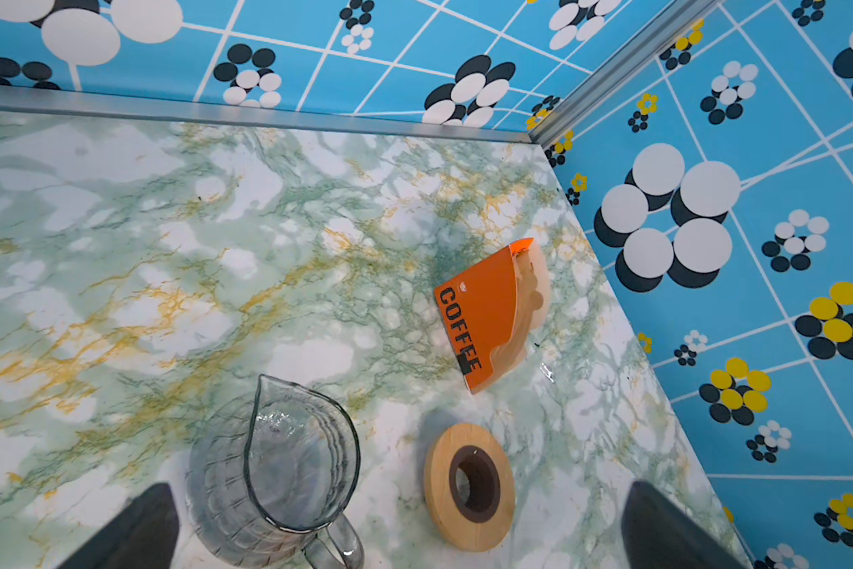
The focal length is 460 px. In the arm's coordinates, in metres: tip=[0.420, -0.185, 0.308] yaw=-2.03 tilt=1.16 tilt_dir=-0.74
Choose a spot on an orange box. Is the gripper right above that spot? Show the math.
Orange box: pixel (493, 302)
Where the gripper would land: (152, 562)
Gap right in the picture ≈ 0.253 m
Gap up in the picture ≈ 0.208 m
Picture right, in the arm's axes = (cos(yaw), sin(yaw)) = (cos(-2.03), sin(-2.03)) = (-0.443, -0.896)
Picture up, in the arm's axes = (-sin(yaw), cos(yaw)) = (0.896, -0.443)
Move = gap right × picture right + gap up × picture up = 0.253 × (-0.443, -0.896) + 0.208 × (0.896, -0.443) = (0.074, -0.319) m
New position = tip + move = (0.420, -0.185) + (0.074, -0.319) = (0.494, -0.504) m
Length of the move = √(0.074² + (-0.319)²) = 0.327 m
Lined up (within 0.02 m)? 0.327 ≥ 0.02, so no
